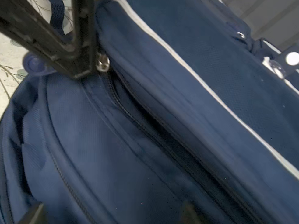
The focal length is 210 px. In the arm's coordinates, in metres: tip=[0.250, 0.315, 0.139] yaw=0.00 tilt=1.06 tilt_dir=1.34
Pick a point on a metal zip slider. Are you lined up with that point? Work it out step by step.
Metal zip slider: at (102, 64)
Going straight down, the gripper lands at: (111, 216)
Offset right in the picture ~ -0.019 m
Offset up in the picture ~ 0.066 m
Picture right, in the arm's axes = (cos(yaw), sin(yaw)) = (cos(0.00), sin(0.00)) = (1.000, 0.000)
Picture up, in the arm's axes = (-sin(yaw), cos(yaw)) = (0.000, 1.000)
Move = offset right * picture right + offset up * picture up = -0.019 * (1.000, 0.000) + 0.066 * (0.000, 1.000) = (-0.019, 0.066) m
Target = tip + move = (0.250, 0.315) + (-0.019, 0.066) = (0.231, 0.381) m
Distance to move = sqrt((-0.019)**2 + 0.066**2) = 0.069 m
Lined up (within 0.02 m)? 0.069 >= 0.02, so no
